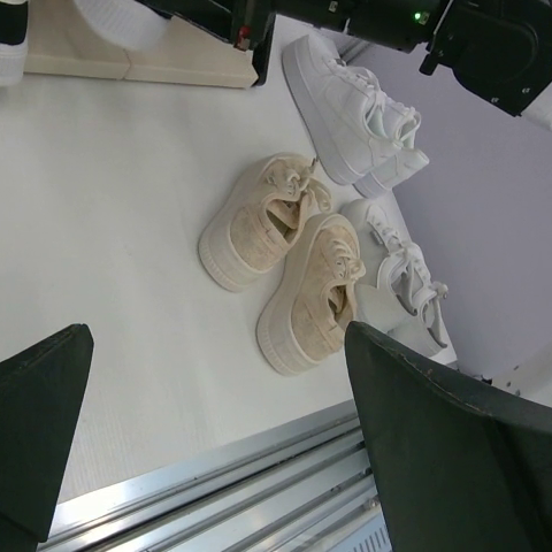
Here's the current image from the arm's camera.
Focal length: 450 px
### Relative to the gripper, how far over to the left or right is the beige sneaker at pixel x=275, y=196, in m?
0.062 meters to the right, more or less.

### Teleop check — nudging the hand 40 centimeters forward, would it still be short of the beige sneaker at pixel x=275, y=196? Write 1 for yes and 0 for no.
0

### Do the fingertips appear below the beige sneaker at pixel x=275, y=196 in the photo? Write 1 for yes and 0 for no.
1.

